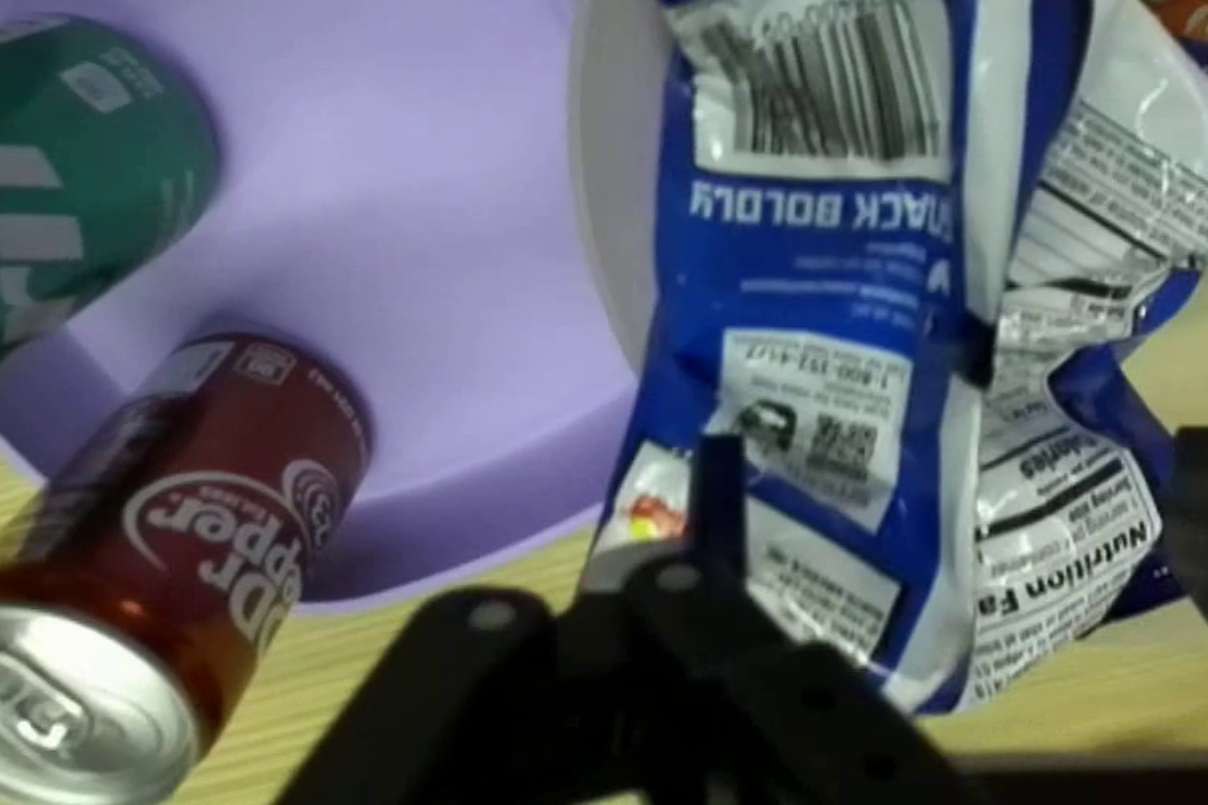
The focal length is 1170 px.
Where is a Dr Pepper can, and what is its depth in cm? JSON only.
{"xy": [225, 494], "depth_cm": 24.3}
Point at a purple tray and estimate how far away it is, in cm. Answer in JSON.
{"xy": [350, 127], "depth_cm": 27.1}
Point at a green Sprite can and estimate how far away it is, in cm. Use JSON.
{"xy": [53, 191], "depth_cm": 20.9}
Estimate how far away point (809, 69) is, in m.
0.15
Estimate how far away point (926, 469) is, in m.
0.15
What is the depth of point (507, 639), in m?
0.11
